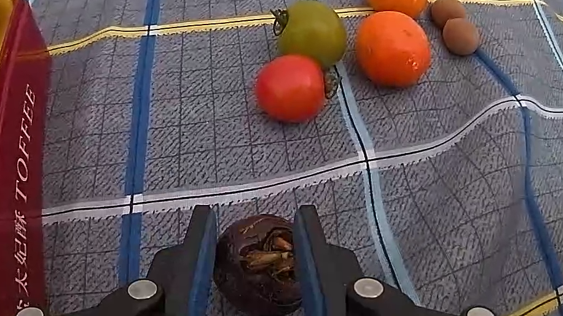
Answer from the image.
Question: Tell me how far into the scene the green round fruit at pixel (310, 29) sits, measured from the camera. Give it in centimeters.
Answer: Approximately 17.7 cm.

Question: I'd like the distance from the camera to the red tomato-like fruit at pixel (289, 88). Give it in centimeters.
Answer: Approximately 16.3 cm.

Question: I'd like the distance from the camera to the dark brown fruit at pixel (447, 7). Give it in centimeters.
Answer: Approximately 21.7 cm.

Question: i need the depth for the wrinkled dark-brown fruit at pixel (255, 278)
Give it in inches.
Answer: Approximately 4.4 in.

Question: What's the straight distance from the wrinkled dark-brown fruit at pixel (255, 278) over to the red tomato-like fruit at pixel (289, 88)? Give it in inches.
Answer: Approximately 3.3 in.

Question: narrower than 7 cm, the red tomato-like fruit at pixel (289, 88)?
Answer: Yes.

